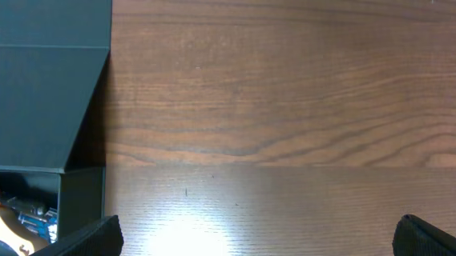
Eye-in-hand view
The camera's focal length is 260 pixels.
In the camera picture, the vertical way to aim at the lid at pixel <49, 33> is up.
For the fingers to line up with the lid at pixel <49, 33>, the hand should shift 28cm to the left.
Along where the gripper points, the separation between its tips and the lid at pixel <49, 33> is 33cm.
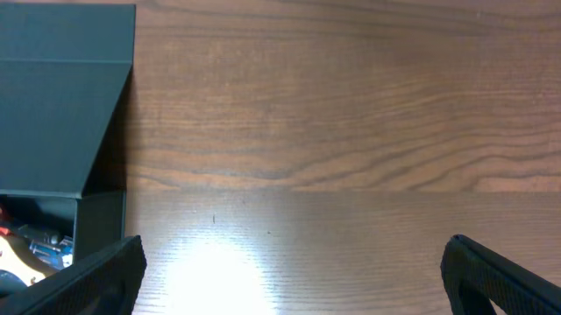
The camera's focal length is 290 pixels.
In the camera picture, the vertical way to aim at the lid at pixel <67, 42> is up.
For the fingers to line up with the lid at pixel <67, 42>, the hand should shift 28cm to the left.
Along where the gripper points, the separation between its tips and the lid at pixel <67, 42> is 33cm.
